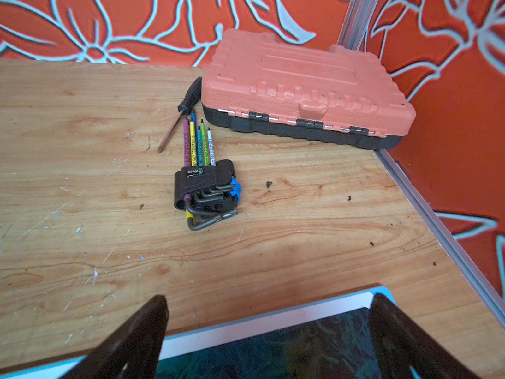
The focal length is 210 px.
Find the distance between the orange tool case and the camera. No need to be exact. approximately 25 cm
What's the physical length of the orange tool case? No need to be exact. approximately 25 cm
